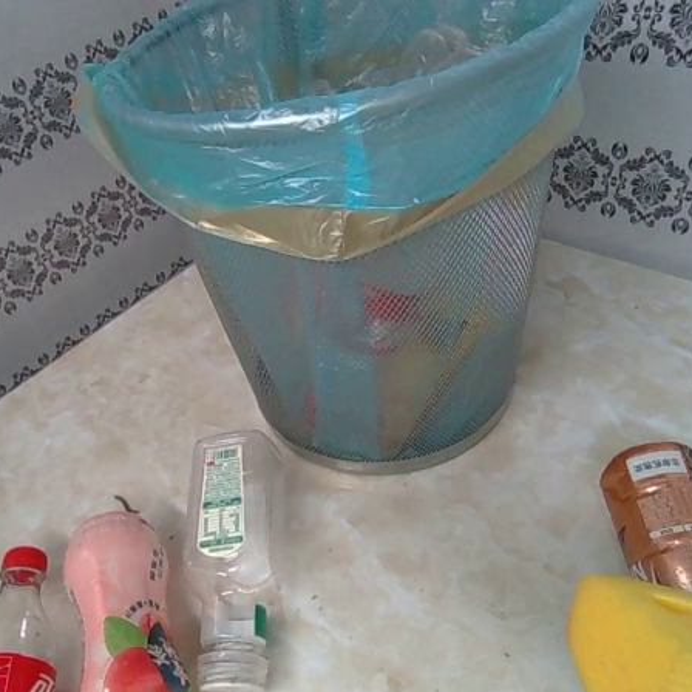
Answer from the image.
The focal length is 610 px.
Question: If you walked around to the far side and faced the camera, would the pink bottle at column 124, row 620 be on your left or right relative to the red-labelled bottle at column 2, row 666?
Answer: left

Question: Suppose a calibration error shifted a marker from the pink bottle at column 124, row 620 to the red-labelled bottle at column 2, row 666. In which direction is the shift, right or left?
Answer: left

